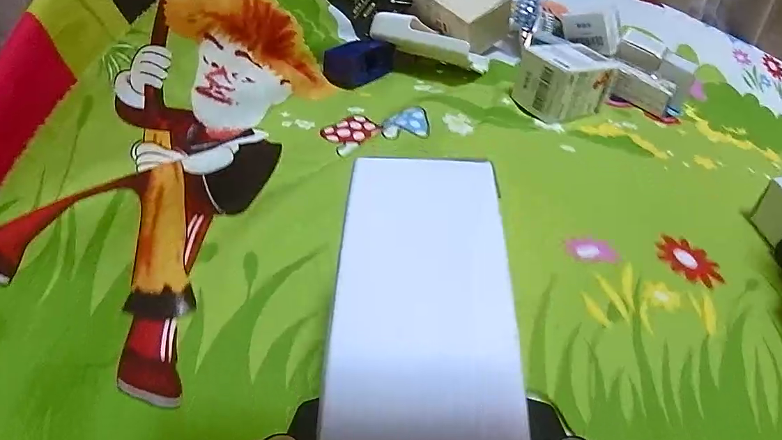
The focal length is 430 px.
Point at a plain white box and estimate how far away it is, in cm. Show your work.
Location: (424, 329)
Opposite edges: (322, 370), (521, 370)
Size in the image = 521 - 322 = 199 px
Actual size ≈ 3.6 cm
Depth = focal length · actual size / size in the image = 430 · 3.6 / 199 = 7.8 cm
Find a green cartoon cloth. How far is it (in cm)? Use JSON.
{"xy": [640, 364], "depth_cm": 14.5}
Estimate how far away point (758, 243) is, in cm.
20.3
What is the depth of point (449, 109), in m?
0.255
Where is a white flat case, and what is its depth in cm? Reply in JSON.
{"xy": [431, 43], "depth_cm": 26.9}
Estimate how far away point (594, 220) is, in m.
0.200
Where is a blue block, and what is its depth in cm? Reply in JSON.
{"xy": [358, 61], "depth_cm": 26.8}
